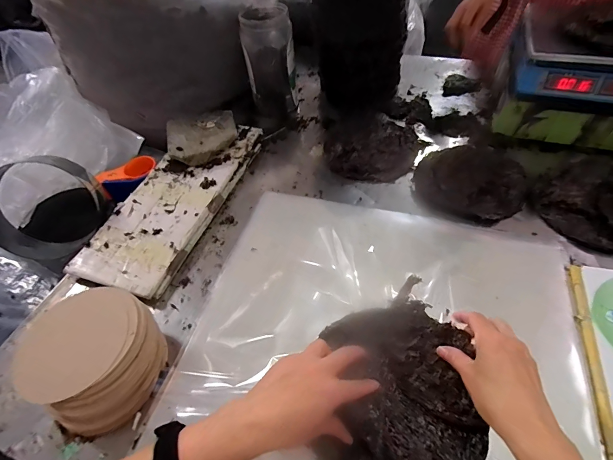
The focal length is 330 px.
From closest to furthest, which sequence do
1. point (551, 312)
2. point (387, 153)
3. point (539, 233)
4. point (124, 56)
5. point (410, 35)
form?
point (551, 312) < point (539, 233) < point (387, 153) < point (124, 56) < point (410, 35)

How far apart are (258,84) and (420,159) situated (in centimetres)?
43.1

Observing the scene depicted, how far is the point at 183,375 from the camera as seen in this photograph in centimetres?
45.9

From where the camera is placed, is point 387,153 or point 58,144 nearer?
point 387,153

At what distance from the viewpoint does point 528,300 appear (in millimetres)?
507

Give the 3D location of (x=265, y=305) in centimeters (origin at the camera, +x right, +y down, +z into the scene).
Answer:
(-6.5, 12.1, 53.3)

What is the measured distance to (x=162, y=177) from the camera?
0.72m

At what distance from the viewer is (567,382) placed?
43.0 cm

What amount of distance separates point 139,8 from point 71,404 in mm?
752

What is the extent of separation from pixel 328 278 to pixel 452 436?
265 millimetres

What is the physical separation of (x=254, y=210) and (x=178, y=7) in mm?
480

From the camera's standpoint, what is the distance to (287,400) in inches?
11.92

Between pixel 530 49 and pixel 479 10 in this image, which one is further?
pixel 479 10

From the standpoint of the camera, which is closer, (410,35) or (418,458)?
(418,458)

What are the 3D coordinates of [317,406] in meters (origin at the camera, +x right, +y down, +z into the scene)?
(0.011, 0.164, 0.311)

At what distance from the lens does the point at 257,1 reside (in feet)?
2.69

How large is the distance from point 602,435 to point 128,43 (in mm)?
1074

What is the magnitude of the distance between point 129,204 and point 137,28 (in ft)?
1.34

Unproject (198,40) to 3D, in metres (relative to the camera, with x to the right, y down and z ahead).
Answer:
(-0.255, -0.446, 0.788)

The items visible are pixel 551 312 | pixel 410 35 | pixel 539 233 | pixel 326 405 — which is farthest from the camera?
pixel 410 35

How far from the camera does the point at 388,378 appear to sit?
39.0cm

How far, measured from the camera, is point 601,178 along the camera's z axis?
0.60m

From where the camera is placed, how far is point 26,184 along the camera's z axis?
702 millimetres
